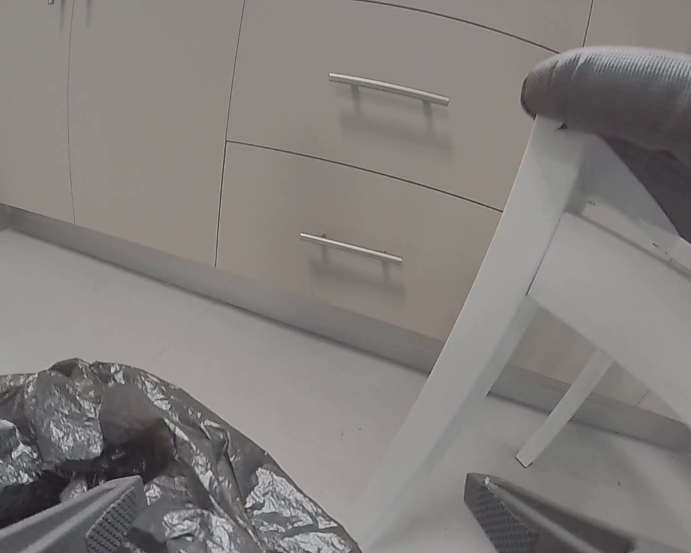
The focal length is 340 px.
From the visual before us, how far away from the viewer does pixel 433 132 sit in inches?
17.20

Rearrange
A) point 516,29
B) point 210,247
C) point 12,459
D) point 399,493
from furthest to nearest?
point 210,247 > point 516,29 > point 399,493 > point 12,459

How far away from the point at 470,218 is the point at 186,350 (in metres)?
0.495

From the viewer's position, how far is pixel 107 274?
2.182 ft

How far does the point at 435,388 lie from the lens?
0.181m

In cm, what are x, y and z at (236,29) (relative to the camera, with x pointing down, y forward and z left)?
(-36.1, 41.8, 14.4)

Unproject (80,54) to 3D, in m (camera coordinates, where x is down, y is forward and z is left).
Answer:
(-0.433, 0.454, 0.470)

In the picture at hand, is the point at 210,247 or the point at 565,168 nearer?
the point at 565,168

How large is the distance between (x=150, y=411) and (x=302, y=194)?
43.3 centimetres

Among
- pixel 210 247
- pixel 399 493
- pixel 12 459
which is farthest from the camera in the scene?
pixel 210 247

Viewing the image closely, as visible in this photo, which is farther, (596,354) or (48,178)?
(48,178)

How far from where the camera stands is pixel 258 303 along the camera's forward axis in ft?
2.197

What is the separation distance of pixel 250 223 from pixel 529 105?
474 millimetres

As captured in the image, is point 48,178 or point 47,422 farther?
point 48,178

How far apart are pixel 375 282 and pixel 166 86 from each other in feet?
1.522

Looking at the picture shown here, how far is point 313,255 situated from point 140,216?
1.134 ft

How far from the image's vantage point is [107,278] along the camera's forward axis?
64.9 centimetres

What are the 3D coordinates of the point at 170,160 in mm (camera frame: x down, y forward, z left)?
(-203, 516, 288)

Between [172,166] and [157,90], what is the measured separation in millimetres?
130

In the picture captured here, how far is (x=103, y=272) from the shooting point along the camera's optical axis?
26.21 inches

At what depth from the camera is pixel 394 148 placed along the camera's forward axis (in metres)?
0.454

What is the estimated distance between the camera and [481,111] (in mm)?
414

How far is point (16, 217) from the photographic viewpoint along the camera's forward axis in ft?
2.358
